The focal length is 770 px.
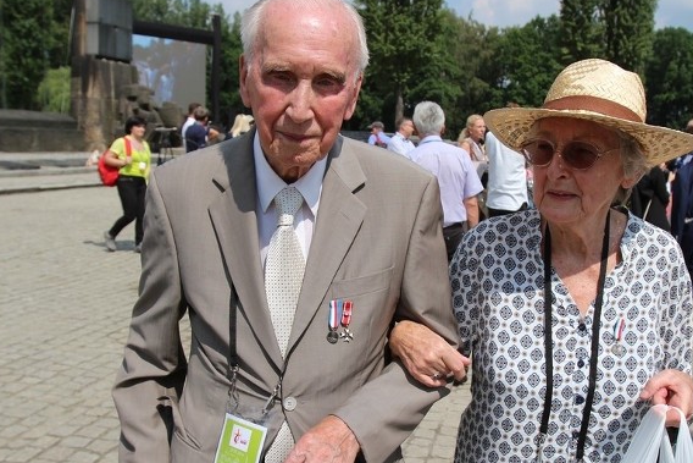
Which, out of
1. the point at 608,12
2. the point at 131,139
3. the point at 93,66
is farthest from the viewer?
the point at 608,12

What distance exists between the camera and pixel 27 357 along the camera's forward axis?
649cm

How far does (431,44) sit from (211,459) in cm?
4772

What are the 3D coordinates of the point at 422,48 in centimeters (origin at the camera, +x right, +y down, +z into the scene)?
(472, -1125, 4745)

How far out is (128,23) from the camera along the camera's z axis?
35761 millimetres

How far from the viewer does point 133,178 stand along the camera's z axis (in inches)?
452

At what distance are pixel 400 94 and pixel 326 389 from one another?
4897 cm

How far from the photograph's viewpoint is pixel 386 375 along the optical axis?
181 centimetres

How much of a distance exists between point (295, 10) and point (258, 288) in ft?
2.07

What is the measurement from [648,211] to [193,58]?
179 feet

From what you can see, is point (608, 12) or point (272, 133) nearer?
point (272, 133)

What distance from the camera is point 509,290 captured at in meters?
1.96

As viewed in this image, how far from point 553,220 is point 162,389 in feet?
3.50

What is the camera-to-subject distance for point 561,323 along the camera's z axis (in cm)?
190

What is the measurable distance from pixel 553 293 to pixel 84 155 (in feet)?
107

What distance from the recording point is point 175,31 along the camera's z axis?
38.7 metres

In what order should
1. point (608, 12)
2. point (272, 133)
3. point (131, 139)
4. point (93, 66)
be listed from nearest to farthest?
point (272, 133), point (131, 139), point (93, 66), point (608, 12)

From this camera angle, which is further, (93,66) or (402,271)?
(93,66)

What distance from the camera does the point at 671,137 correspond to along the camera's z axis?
1.93 metres

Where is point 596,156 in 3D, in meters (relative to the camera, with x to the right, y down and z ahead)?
(0.62, -0.18, 1.88)

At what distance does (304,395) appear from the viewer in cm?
176

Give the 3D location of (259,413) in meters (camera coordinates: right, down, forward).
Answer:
(-0.20, 0.41, 1.74)

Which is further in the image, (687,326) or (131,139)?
(131,139)
